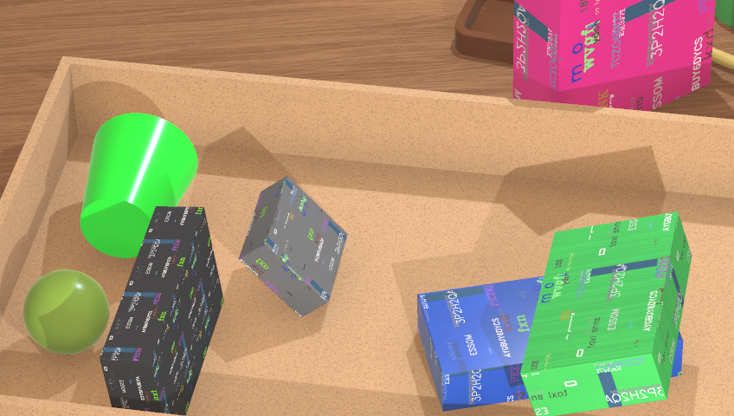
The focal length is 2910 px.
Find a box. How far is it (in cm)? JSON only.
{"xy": [293, 246], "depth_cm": 220.0}
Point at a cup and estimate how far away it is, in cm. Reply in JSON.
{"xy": [133, 179], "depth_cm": 223.2}
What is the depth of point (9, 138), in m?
2.398
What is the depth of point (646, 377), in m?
2.009
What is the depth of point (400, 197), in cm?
232.4
